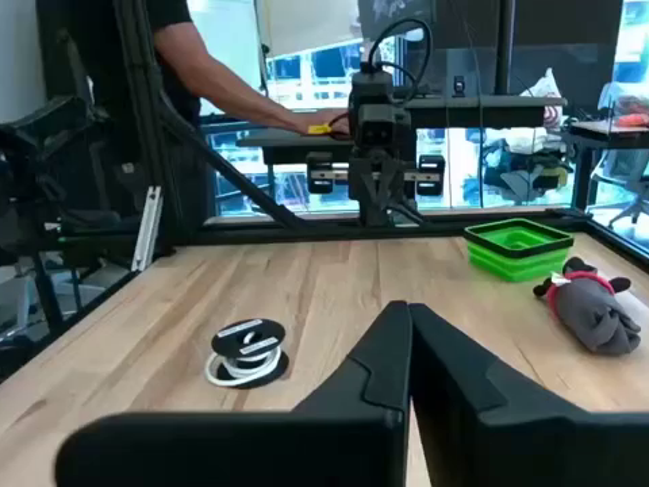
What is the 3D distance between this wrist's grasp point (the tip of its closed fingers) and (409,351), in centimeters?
3.1

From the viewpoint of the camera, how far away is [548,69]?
120.31 inches

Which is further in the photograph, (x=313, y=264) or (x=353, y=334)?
(x=313, y=264)

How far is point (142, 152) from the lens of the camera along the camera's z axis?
744 millimetres

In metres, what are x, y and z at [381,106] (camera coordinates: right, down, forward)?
(0.077, -0.179, 0.567)

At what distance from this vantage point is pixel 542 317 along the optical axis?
455 mm

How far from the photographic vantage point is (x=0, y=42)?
2475 mm

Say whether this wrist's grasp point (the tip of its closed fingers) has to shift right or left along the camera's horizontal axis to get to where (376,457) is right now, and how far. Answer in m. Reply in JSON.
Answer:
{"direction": "left", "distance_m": 0.017}

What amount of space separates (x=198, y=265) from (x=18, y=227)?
347 millimetres

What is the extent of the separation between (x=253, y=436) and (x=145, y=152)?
76.7 centimetres

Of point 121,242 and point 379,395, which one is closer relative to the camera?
point 379,395

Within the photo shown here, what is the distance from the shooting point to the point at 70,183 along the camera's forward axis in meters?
0.854

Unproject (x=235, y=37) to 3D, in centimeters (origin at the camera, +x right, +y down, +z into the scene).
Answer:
(-57.0, -135.1, 292.6)

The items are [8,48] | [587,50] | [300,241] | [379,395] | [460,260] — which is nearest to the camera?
[379,395]

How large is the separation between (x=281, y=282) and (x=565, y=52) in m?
3.347

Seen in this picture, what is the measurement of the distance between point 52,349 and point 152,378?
0.450ft

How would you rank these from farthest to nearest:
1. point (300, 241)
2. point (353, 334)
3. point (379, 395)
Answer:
1. point (300, 241)
2. point (353, 334)
3. point (379, 395)

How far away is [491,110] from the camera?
3.137 ft

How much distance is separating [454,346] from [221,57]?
3.122 metres

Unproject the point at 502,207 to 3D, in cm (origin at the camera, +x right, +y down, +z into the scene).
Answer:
(35.8, -7.2, 84.4)

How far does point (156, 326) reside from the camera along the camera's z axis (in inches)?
20.02

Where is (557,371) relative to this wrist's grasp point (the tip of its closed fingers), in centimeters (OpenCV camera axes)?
(18.8, 9.6, 26.4)

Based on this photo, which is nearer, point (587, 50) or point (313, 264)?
point (313, 264)

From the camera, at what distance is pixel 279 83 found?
10.628 ft

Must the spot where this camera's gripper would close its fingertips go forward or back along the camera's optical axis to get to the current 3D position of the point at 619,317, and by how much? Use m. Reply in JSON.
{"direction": "forward", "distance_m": 0.263}

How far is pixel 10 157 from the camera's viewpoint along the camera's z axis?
0.742m

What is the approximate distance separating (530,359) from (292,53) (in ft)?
10.556
